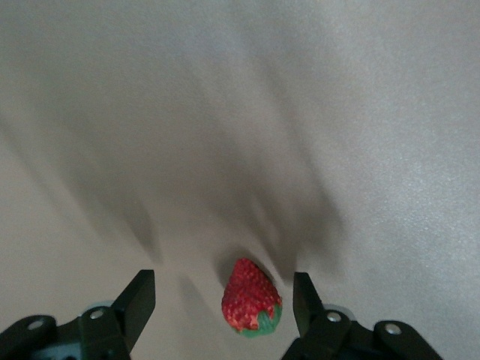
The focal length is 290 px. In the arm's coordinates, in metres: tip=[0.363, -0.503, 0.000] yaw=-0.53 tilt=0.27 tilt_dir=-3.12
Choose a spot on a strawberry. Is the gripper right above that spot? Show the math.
Strawberry: pixel (252, 300)
Where the gripper would land: (226, 288)
Offset right in the picture ≈ 0.020 m
Offset up in the picture ≈ 0.009 m (measured in the arm's xy plane; from this camera angle, the point appears below the landing spot)
Picture right, in the arm's axes = (cos(yaw), sin(yaw)) = (cos(-0.53), sin(-0.53)) = (0.863, -0.506)
Picture up, in the arm's axes = (-sin(yaw), cos(yaw)) = (0.506, 0.863)
Move = offset right · picture right + offset up · picture up = 0.020 · (0.863, -0.506) + 0.009 · (0.506, 0.863) = (0.022, -0.002) m
Goal = tip + move = (0.363, -0.503) + (0.022, -0.002) = (0.385, -0.505) m
Distance to move = √(0.022² + (-0.002)²) = 0.022 m
Lined up (within 0.02 m)? 0.022 ≥ 0.02, so no
